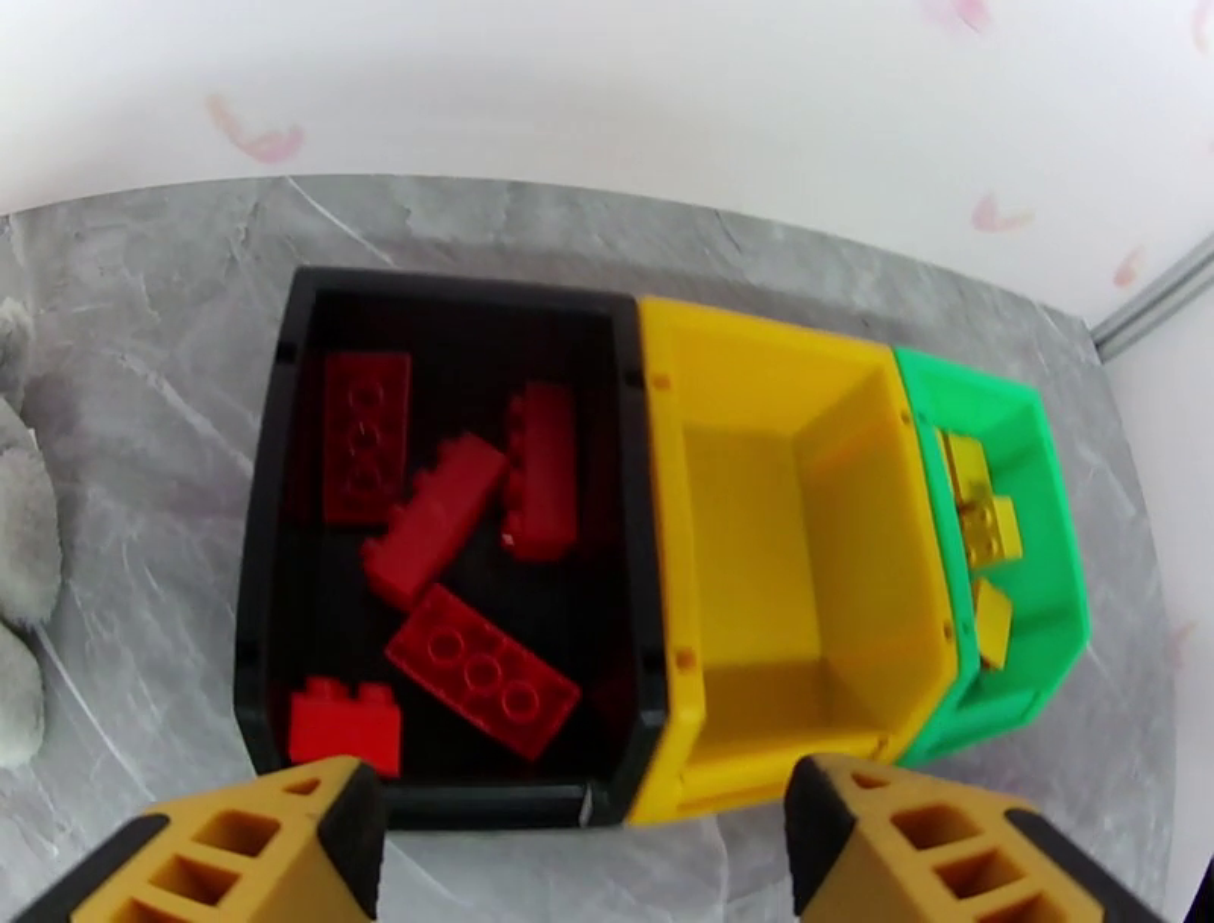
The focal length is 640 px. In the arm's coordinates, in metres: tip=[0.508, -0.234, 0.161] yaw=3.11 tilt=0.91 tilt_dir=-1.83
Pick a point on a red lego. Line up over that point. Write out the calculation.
Red lego: at (486, 677)
Spot straight below the gripper: (485, 752)
Error right in the image ≈ -0.003 m
Error up in the image ≈ 0.028 m
Image right, in the arm's axes = (cos(yaw), sin(yaw)) = (cos(3.11), sin(3.11)) = (-1.000, 0.032)
Image up, in the arm's axes = (-sin(yaw), cos(yaw)) = (-0.032, -1.000)
Move = error right × image right + error up × image up = -0.003 × (-1.000, 0.032) + 0.028 × (-0.032, -1.000) = (0.002, -0.028) m
Target = tip + move = (0.508, -0.234) + (0.002, -0.028) = (0.510, -0.262) m
Distance to move = √(0.002² + (-0.028)²) = 0.028 m
Lined up already (within 0.02 m)? 0.028 ≥ 0.02, so no
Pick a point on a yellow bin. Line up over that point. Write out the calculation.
Yellow bin: at (806, 614)
Spot straight below the gripper: (485, 752)
Error right in the image ≈ 0.144 m
Error up in the image ≈ 0.059 m
Image right, in the arm's axes = (cos(yaw), sin(yaw)) = (cos(3.11), sin(3.11)) = (-1.000, 0.032)
Image up, in the arm's axes = (-sin(yaw), cos(yaw)) = (-0.032, -1.000)
Move = error right × image right + error up × image up = 0.144 × (-1.000, 0.032) + 0.059 × (-0.032, -1.000) = (-0.146, -0.054) m
Target = tip + move = (0.508, -0.234) + (-0.146, -0.054) = (0.362, -0.288) m
Distance to move = √((-0.146)² + (-0.054)²) = 0.156 m
Lined up already (within 0.02 m)? 0.156 ≥ 0.02, so no
